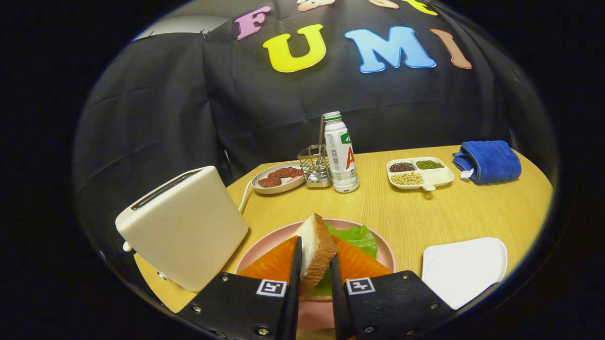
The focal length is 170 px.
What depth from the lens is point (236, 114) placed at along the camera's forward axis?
0.780 meters

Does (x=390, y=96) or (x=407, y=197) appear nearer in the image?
(x=407, y=197)

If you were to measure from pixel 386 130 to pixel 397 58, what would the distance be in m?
0.369

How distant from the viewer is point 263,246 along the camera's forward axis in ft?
0.697

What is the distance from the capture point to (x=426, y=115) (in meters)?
0.490

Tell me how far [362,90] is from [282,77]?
35.8 centimetres

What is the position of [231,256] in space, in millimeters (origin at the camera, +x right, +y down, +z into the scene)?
(-126, 170, 229)

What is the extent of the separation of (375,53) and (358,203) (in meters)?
0.661

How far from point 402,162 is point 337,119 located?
0.759 ft

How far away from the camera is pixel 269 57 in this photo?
606mm

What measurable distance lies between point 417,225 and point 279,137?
2.249 feet

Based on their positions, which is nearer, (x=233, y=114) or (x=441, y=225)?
(x=441, y=225)

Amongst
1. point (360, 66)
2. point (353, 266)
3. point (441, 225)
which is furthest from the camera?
point (360, 66)

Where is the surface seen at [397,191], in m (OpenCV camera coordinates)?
(0.196, 0.051, 0.303)

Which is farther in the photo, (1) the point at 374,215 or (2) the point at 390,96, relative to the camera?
(2) the point at 390,96

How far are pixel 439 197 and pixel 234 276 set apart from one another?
1.105 ft

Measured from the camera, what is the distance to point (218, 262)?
18.8 cm

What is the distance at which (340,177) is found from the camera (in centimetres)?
35.4

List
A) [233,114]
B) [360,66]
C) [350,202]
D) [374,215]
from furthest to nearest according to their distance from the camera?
[233,114], [360,66], [350,202], [374,215]

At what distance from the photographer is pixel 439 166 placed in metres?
0.301

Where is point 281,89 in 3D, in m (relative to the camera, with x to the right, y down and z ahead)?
(-0.100, -0.414, 0.656)

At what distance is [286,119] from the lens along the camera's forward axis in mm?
707

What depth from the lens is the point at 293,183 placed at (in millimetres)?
439
